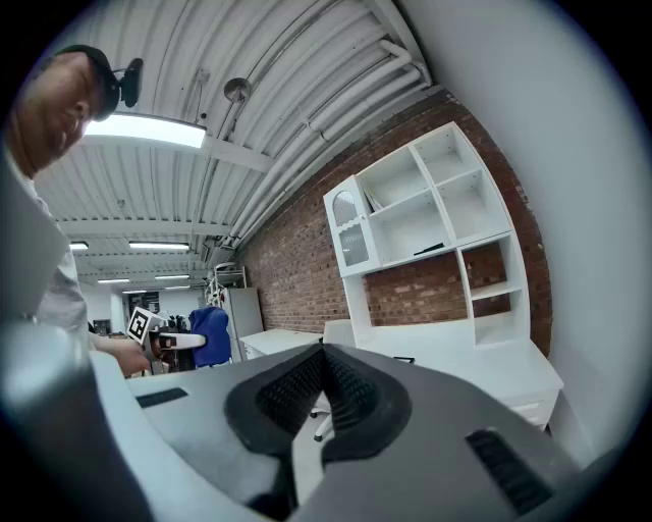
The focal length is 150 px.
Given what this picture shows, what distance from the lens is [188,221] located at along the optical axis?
7.444ft

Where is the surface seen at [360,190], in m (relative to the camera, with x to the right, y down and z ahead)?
(0.226, -0.499, 0.948)

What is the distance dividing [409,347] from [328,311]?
88.6 centimetres

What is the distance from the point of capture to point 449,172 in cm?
73.4

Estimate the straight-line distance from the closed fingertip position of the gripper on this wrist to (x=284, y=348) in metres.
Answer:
1.434

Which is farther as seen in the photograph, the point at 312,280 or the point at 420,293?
the point at 312,280

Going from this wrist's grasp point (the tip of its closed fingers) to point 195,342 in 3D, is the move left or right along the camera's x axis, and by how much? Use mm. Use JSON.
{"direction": "left", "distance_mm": 253}

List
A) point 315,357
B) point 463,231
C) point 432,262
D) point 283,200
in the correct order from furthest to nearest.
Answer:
point 283,200 → point 432,262 → point 463,231 → point 315,357

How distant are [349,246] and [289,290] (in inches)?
48.78

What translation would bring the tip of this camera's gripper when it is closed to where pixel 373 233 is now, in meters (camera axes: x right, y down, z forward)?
(0.292, -0.241, 0.786)

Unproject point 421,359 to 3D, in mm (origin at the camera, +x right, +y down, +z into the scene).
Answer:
(470, 465, 616)

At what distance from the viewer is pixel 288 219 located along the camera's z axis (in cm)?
198.0

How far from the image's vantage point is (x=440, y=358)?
0.561 m

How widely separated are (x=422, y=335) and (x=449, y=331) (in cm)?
18.2

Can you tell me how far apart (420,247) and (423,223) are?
15.6cm

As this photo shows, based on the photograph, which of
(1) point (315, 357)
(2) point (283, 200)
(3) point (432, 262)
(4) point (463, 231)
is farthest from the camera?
(2) point (283, 200)

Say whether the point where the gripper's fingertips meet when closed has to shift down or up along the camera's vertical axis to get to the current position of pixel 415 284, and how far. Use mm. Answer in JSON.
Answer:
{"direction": "down", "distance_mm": 88}

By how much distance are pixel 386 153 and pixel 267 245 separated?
2030 millimetres

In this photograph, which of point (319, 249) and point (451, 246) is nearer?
point (451, 246)

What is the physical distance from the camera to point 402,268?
1061 mm

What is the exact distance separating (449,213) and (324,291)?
1.260 m

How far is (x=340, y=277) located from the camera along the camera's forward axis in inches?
56.53

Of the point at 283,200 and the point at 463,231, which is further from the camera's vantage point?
the point at 283,200

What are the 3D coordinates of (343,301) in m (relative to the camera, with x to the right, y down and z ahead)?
(0.167, 0.340, 1.414)

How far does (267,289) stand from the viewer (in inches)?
92.95

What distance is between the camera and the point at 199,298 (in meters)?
3.150

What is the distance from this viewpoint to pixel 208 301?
285.0cm
